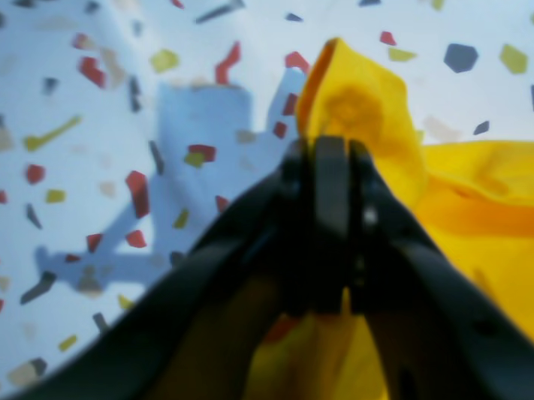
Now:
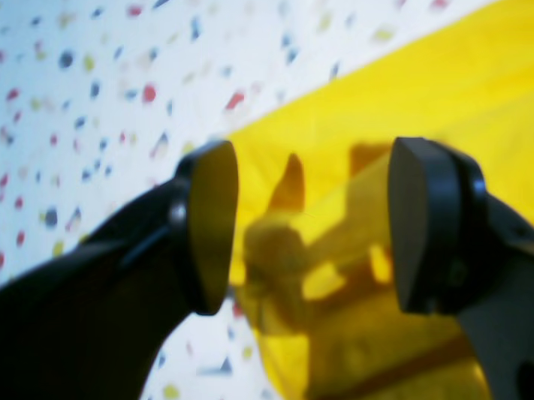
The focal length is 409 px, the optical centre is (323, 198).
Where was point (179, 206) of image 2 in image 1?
moved
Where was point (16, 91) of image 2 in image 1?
out of view
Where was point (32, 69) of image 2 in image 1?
out of view
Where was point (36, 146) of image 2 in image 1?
out of view
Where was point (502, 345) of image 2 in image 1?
on the gripper
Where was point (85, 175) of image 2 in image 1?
out of view
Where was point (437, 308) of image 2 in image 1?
on the gripper
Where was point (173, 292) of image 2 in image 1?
on the gripper
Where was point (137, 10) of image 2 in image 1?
out of view
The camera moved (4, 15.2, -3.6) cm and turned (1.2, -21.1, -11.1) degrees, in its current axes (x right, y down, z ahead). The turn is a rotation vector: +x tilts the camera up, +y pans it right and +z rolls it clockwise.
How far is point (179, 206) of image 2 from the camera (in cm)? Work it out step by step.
In image 1: it moved, so can't triangulate
Depth: about 8.5 cm
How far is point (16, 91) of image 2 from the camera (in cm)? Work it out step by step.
In image 1: out of view, so can't triangulate
Depth: about 30.4 cm
